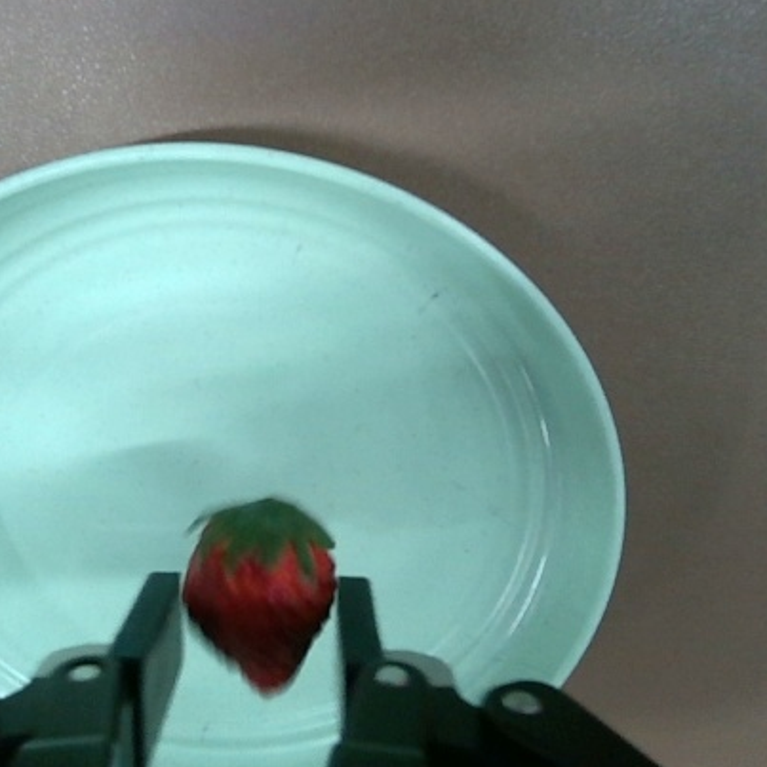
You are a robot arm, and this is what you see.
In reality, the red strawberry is 1.3 in wide.
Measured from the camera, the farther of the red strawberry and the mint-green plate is the mint-green plate.
